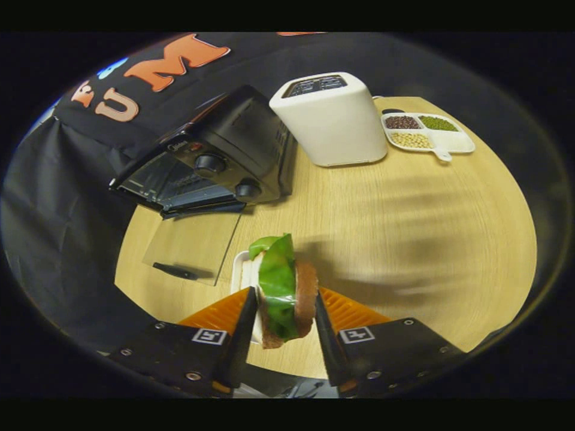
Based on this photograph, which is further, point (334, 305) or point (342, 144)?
point (342, 144)

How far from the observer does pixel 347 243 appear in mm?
259

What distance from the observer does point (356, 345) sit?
59mm

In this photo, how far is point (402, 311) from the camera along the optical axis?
0.598ft

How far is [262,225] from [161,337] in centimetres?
28.3

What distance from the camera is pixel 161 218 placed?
20.84 inches

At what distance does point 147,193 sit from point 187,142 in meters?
0.326

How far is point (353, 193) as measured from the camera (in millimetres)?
293

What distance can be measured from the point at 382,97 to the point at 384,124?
0.175 m

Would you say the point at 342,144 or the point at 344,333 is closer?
the point at 344,333

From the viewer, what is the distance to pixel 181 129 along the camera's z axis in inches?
6.86

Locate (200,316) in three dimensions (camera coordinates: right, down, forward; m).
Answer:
(-0.049, 0.066, 0.089)

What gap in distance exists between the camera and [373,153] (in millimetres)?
282

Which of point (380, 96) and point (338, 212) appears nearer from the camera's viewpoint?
point (338, 212)

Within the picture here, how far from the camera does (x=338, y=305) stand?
0.350 feet

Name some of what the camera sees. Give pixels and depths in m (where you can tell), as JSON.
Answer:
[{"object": "glass door", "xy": [193, 245]}, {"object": "white divided dish", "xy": [426, 131], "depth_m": 0.261}, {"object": "white slot toaster", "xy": [330, 119], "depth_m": 0.229}, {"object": "black toaster oven", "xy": [214, 155], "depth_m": 0.210}, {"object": "sandwich", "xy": [284, 290], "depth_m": 0.121}, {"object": "small white plate", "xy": [238, 266]}]

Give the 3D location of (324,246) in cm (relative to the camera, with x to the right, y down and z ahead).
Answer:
(5.2, 5.0, 27.2)

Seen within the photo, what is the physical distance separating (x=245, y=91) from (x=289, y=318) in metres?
0.356
